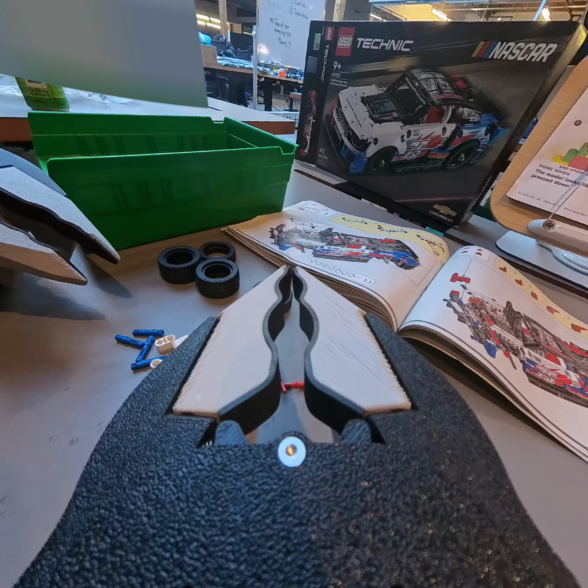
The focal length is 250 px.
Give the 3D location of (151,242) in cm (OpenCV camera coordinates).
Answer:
(-17.9, -6.5, 31.0)

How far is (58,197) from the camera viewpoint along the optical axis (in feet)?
0.627

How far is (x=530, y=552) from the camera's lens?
42 mm

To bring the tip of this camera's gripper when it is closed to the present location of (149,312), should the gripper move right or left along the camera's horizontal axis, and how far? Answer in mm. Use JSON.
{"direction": "left", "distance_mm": 134}

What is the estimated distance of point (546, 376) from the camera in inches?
8.54

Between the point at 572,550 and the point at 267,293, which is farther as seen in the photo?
the point at 572,550

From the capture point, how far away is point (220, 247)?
30.6 centimetres

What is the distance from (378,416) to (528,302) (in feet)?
1.053

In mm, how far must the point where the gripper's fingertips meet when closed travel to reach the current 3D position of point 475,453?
117

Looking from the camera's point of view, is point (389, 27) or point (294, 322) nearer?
point (294, 322)

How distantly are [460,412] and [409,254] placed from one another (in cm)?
26.4

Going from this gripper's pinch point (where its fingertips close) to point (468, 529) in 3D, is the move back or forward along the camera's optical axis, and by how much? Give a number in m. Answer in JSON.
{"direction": "back", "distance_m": 0.111}

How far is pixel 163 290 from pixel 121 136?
0.967 feet

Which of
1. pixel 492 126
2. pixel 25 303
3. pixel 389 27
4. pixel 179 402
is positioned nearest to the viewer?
pixel 179 402

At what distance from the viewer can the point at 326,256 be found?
294mm

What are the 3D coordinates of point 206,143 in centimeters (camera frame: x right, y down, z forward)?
(-16.2, -27.8, 45.5)

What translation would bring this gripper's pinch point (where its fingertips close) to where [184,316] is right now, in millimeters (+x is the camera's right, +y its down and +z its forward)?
(-102, 35, 77)

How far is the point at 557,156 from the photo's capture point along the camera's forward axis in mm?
316

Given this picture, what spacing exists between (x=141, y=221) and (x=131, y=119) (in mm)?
214

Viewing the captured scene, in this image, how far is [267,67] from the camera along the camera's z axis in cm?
263.4

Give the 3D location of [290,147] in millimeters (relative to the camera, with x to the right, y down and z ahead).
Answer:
(-6, -216, 363)

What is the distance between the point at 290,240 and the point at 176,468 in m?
0.296

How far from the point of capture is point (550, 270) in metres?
0.374

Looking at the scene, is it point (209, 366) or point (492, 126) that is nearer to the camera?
point (209, 366)

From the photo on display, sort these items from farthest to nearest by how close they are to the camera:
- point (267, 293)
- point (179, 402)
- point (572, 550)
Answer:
point (572, 550) > point (267, 293) > point (179, 402)

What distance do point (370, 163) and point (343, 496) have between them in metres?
0.609

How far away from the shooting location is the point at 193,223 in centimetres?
32.9
